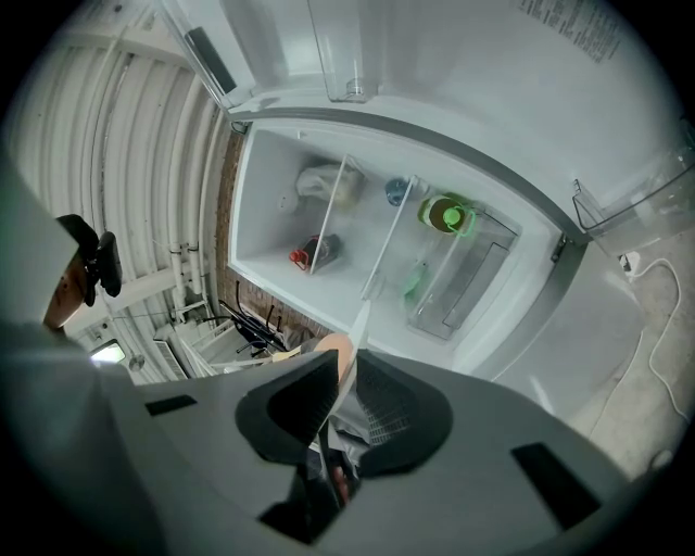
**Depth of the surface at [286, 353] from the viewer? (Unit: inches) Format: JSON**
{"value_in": 27}

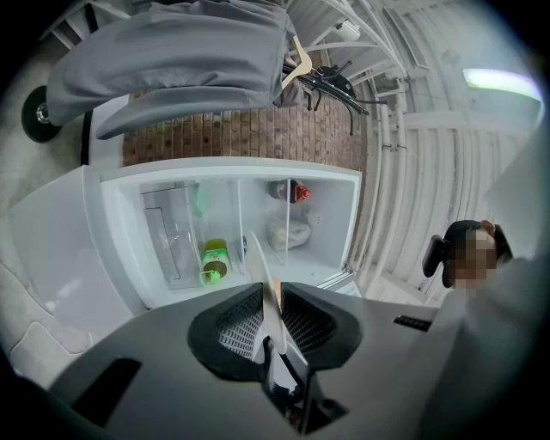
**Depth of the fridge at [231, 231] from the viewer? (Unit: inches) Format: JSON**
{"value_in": 29}

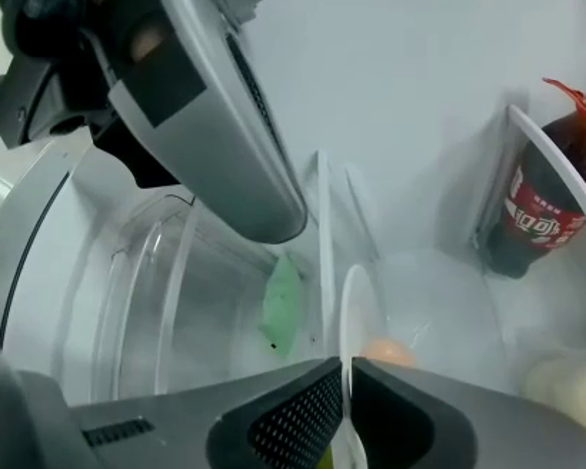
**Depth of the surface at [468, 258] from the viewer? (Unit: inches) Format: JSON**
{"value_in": 12}

